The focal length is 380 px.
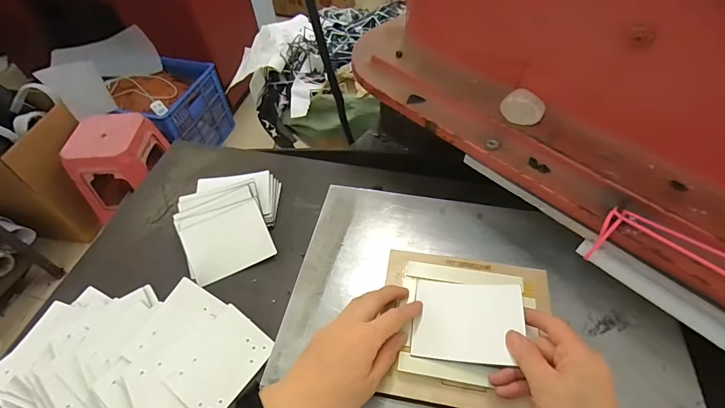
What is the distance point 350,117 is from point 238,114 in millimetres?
1403

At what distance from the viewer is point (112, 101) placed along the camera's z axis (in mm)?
1863

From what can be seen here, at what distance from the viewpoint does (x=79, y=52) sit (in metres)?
1.75

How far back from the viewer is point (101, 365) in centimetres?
40.8

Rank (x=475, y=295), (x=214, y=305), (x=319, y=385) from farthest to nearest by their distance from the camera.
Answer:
(x=214, y=305)
(x=475, y=295)
(x=319, y=385)

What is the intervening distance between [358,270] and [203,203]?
241 millimetres

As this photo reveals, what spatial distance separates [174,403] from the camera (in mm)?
392

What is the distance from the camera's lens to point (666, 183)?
38.0 centimetres

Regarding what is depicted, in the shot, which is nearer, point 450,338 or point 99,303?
point 450,338

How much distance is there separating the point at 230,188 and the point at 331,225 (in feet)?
0.53

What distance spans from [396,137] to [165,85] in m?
1.77

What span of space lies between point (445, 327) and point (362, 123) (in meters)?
0.78

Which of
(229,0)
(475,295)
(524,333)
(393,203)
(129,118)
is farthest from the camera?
(229,0)

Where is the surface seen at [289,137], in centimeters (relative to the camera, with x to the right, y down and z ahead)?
(-24.6, -22.4, 127.2)

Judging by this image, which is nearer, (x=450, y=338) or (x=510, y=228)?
(x=450, y=338)

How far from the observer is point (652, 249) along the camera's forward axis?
0.36 meters

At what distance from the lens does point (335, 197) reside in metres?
0.53

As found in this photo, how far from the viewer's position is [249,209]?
51.4cm

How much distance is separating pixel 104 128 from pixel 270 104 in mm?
804

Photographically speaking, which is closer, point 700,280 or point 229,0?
point 700,280

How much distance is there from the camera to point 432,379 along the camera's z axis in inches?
14.30

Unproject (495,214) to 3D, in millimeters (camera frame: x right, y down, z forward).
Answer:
(175, 13, 497)

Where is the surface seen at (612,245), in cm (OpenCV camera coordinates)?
(25.3, 4.2, 38.0)
